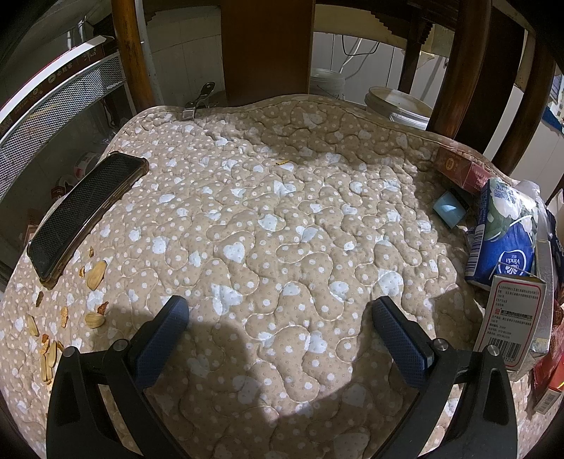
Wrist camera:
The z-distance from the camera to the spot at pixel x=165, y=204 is 152 millimeters.
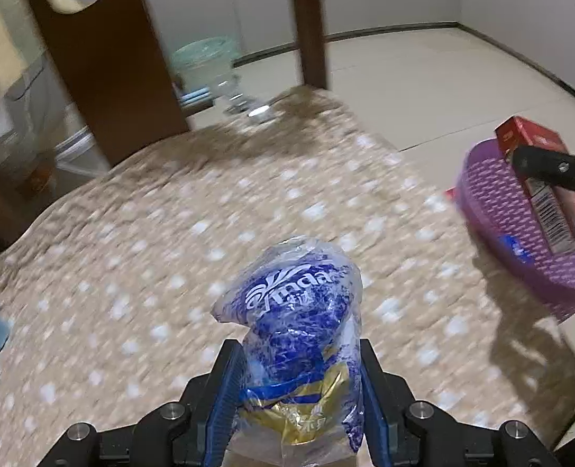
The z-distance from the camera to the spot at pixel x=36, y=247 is 263 millimeters.
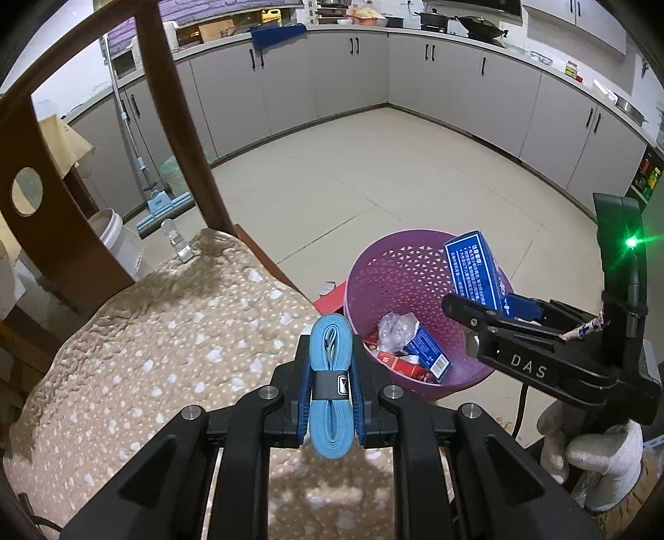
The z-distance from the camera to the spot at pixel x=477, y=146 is 1433 millimeters.
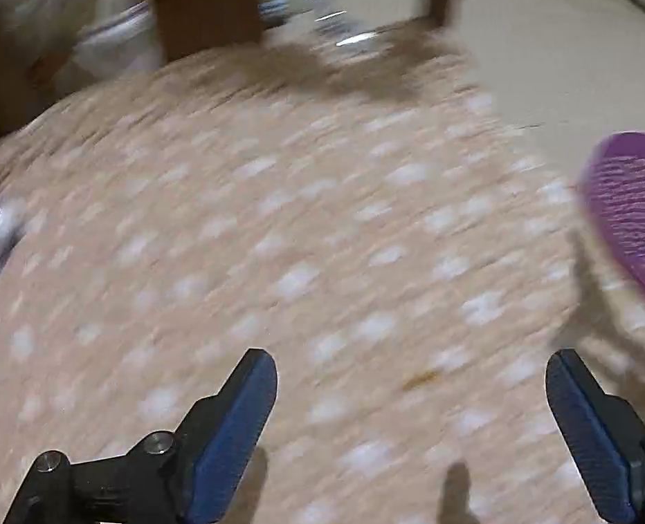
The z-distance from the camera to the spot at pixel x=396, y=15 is 1147 millimeters.
